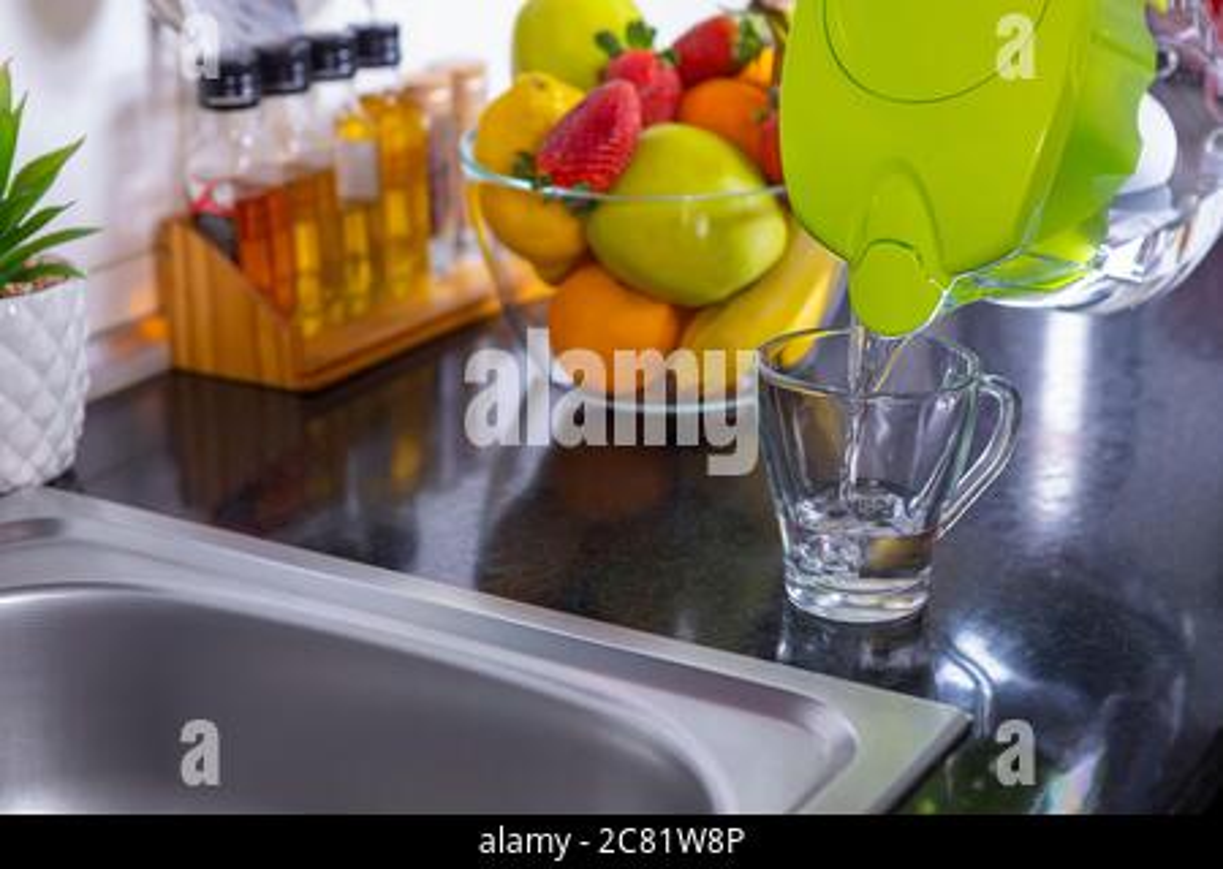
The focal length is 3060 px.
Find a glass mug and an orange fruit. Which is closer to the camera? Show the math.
Glass mug: pixel (873, 463), depth ≈ 135.3 cm
Orange fruit: pixel (610, 329), depth ≈ 157.1 cm
Depths: 135.3 < 157.1
Closer to the camera: glass mug
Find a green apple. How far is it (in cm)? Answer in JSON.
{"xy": [688, 226], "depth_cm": 153.5}
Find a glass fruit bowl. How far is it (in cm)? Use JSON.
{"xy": [650, 283], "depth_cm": 155.5}
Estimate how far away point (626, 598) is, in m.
1.395
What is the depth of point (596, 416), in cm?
162.3
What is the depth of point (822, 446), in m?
1.355
